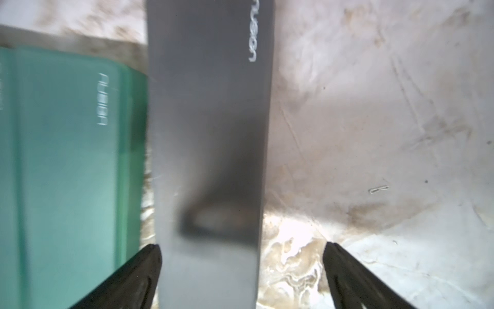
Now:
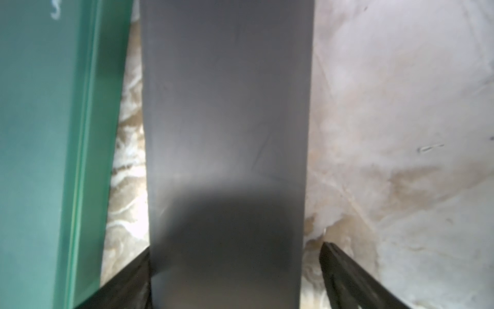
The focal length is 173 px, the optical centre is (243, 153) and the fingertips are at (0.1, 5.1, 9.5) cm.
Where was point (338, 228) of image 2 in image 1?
[310, 247]
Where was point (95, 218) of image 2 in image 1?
[133, 245]
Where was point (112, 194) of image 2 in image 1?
[142, 225]
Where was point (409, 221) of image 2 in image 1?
[364, 242]
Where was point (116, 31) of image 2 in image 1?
[140, 117]
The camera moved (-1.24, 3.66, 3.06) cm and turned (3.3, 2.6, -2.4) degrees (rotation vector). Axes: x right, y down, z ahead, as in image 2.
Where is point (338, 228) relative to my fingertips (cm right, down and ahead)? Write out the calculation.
In image 1: (310, 247)
Lens distortion: small
With the camera's turn undone = (310, 247) rotated by (-3.3, -2.6, 2.4) degrees = (299, 261)
Shift in x = 299 - 338 = -39 px
Pixels from centre = 299 - 243 = 56 px
Depth = (focal length * move right - pixels from centre * move ahead) / shift = (173 * (-1.24) - 56 * 3.06) / (-39) = (-214.52 - 171.36) / (-39) = -385.88 / (-39) = 9.9 cm
Right of the camera ~ 5.5 cm
Down from the camera ~ 4.0 cm
From the fingertips = (right, down, depth) - fingertips = (5.5, 4.0, 9.9) - (0.1, 5.1, 9.5) = (5.4, -1.1, 0.4) cm
Between the fingers? no
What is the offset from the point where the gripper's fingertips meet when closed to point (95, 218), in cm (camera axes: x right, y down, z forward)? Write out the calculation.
In image 1: (133, 245)
Lens distortion: small, but non-square pixels can throw off triangulation
Depth ~ 9.3 cm
Right of the camera ~ -8.0 cm
Down from the camera ~ 3.2 cm
From the fingertips = (right, down, depth) - fingertips = (-8.0, 3.2, 9.3) - (0.1, 5.1, 9.5) = (-8.1, -1.9, -0.2) cm
Between the fingers? no
